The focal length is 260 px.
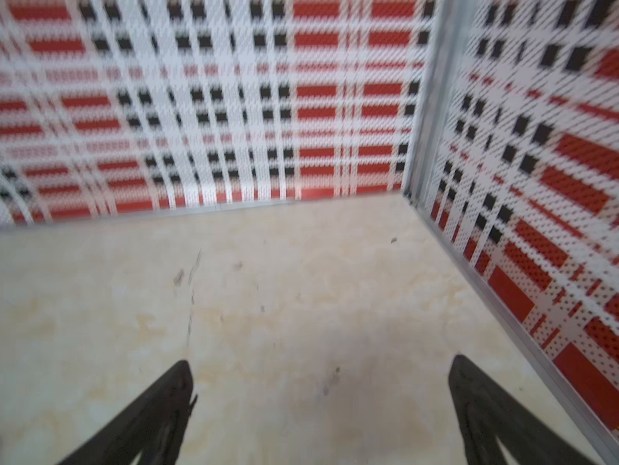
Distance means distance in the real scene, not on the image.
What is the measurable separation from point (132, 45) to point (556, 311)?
62.8 centimetres

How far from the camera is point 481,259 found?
389 mm

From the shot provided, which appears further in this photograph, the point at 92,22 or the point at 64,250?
the point at 64,250

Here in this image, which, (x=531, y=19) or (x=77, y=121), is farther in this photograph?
(x=77, y=121)

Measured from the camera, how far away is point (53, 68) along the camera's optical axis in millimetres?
379

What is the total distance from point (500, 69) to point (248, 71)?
35.3cm

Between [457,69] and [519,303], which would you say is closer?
[519,303]

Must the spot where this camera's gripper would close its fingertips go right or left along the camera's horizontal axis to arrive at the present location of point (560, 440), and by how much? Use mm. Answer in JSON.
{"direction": "right", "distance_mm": 58}

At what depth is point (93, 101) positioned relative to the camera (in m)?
0.409

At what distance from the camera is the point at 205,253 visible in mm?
386

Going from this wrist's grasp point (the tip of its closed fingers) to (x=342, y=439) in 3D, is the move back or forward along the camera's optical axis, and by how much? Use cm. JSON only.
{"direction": "forward", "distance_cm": 11.8}

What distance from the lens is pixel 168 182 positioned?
50.6 centimetres

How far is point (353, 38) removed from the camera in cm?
39.3

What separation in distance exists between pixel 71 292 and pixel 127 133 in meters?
0.248

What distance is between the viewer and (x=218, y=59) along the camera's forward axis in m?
0.395

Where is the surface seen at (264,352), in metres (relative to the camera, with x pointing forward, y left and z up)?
(0.271, 0.045, -0.114)

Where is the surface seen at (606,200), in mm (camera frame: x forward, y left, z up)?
(228, -272, 27)

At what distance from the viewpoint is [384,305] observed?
306 millimetres

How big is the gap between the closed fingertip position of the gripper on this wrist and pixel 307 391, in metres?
0.170

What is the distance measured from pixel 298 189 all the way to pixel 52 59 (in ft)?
1.315

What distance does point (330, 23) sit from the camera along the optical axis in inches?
14.93

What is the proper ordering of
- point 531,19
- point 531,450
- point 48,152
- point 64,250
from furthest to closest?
point 48,152
point 64,250
point 531,19
point 531,450

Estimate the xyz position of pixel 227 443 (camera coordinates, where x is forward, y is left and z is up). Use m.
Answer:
(0.216, 0.066, -0.160)

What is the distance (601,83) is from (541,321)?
239 millimetres

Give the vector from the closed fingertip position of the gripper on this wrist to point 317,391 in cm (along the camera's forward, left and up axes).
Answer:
(14.5, -0.6, -8.7)

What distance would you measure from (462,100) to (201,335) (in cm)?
47.2

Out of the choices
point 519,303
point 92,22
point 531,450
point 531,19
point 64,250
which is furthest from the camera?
point 64,250
